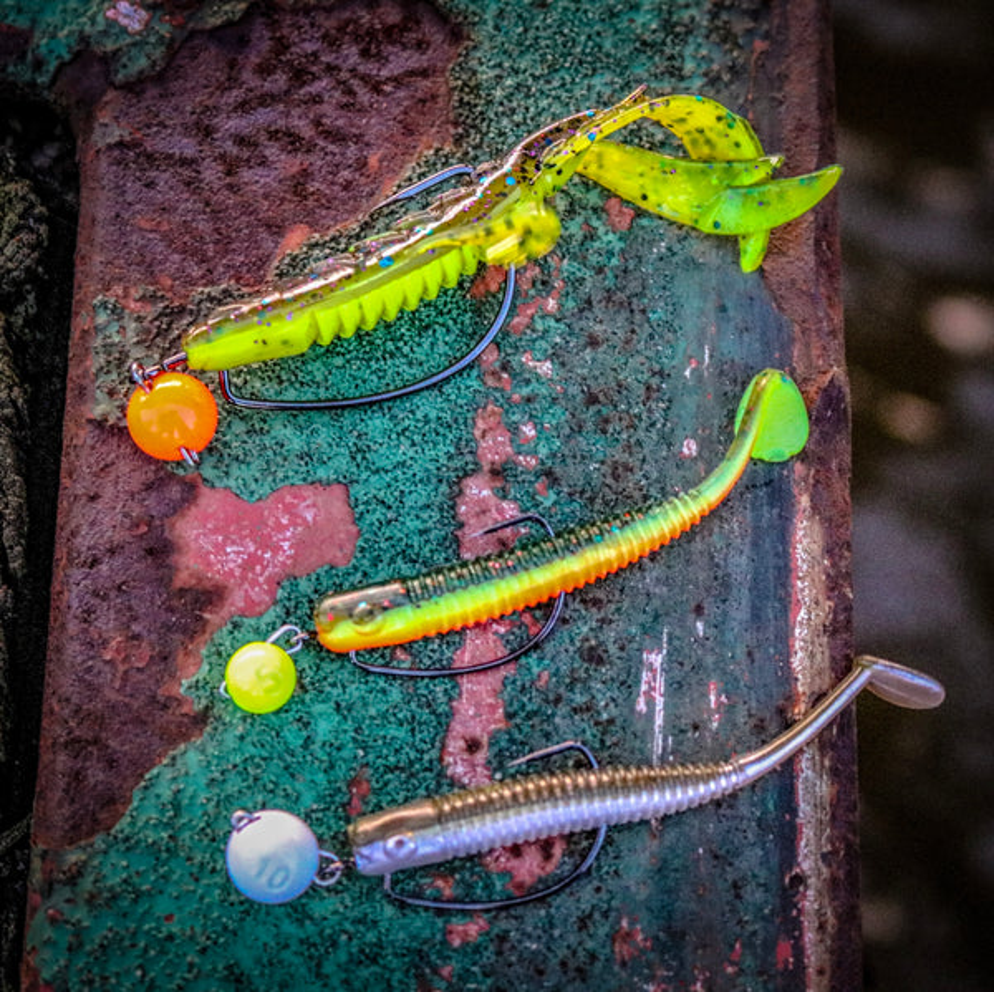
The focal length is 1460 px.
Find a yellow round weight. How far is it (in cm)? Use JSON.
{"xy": [260, 678], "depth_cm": 18.5}
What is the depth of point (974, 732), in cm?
24.8
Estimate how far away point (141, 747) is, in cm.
19.0
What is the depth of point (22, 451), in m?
0.209
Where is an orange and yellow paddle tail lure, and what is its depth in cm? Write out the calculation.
Location: (534, 558)
Edge pixels: (231, 693), (807, 429)
Size in the image = sqrt((807 - 231)**2 + (693 - 429)**2) = 634 px
Physical size ~ 8.2 cm
Distance from the camera = focal length * physical size / size in the image = 1460 * 8.2 / 634 = 18.9 cm
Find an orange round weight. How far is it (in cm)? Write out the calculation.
Location: (173, 416)
Edge pixels: (131, 433), (212, 399)
Size in the image = sqrt((212 - 131)**2 + (433 - 399)**2) = 88 px
Physical size ~ 1.1 cm
Distance from the camera = focal length * physical size / size in the image = 1460 * 1.1 / 88 = 18.3 cm
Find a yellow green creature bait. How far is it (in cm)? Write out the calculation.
Location: (481, 237)
Edge pixels: (133, 396), (834, 168)
Size in the image = sqrt((834 - 133)**2 + (396 - 168)**2) = 737 px
Physical size ~ 9.8 cm
Distance from the camera = focal length * physical size / size in the image = 1460 * 9.8 / 737 = 19.4 cm
